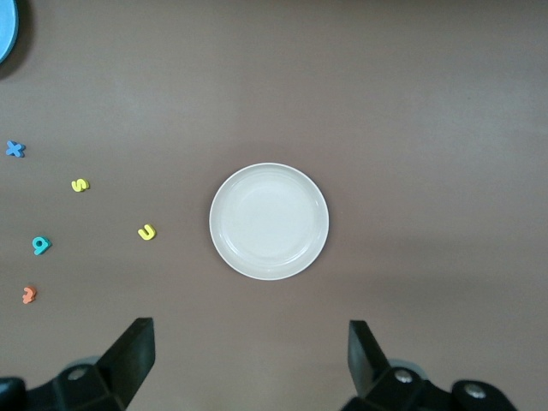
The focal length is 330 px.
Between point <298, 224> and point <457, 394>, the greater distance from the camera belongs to point <298, 224>.
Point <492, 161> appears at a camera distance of 55.2 cm.
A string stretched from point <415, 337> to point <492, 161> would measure 33.7 cm.
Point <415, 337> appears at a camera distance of 60.0 cm.
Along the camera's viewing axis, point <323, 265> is 58.5 cm out.
